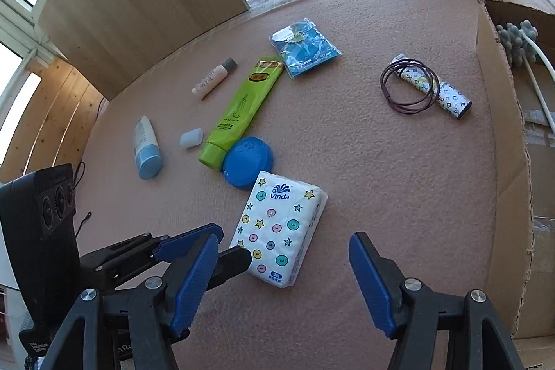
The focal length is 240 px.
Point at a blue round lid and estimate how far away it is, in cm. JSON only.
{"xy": [249, 157], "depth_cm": 21.8}
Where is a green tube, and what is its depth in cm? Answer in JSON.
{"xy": [253, 90], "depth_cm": 25.2}
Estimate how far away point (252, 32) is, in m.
0.332
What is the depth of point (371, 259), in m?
0.090
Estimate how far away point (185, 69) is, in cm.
38.8
